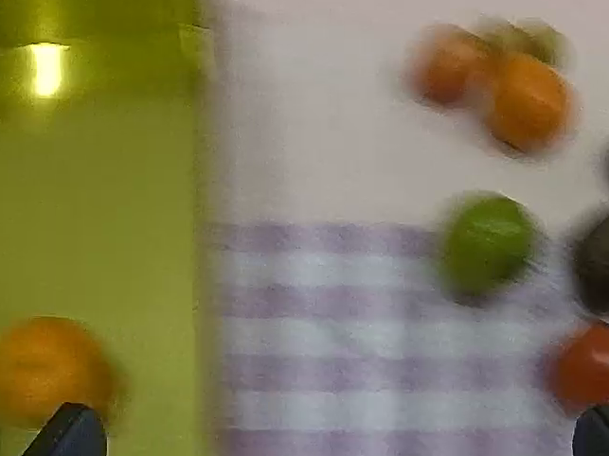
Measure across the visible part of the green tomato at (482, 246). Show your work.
Actual size ≈ 3.2 cm
Opposite edges: (447, 223), (521, 273)
Size in pixels = √((521 - 447)² + (273 - 223)²) = 89 px
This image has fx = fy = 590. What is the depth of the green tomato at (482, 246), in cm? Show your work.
Depth = focal length · actual size / size in pixels = 590 · 3.2 / 89 = 21.2 cm
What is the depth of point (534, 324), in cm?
21.6
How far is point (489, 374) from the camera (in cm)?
20.6
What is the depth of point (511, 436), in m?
0.195
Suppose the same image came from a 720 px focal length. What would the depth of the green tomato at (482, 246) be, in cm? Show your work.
Depth = focal length · actual size / size in pixels = 720 · 3.2 / 89 = 25.9 cm
